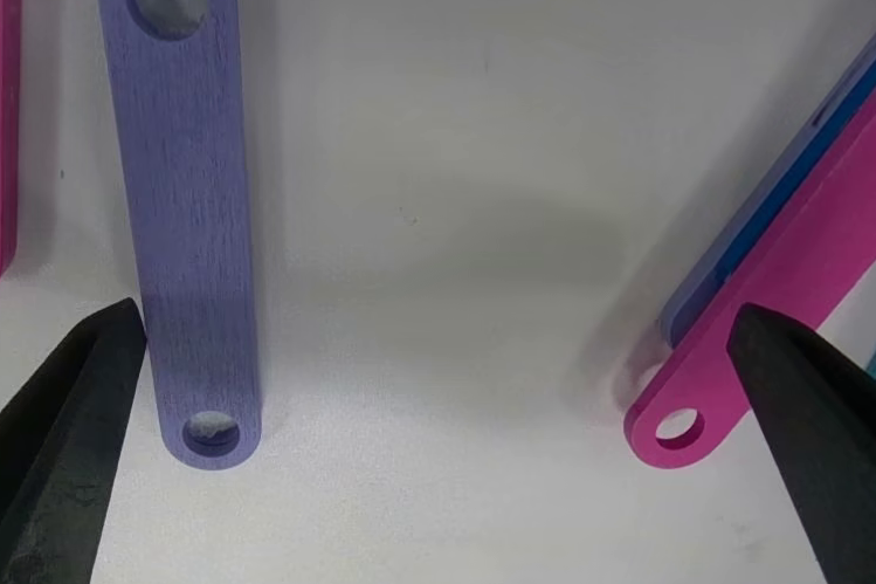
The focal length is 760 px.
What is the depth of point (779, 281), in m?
0.128
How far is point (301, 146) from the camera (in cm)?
11.8
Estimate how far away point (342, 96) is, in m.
0.114
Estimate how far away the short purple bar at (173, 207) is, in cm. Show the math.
Real size ≈ 1.8 cm
Edges: (129, 210), (249, 202)
Size in the image = √((249 − 129)² + (210 − 202)²) = 120 px
Distance = focal length × real size ÷ size in the image = 760 × 1.8 ÷ 120 = 11.4 cm
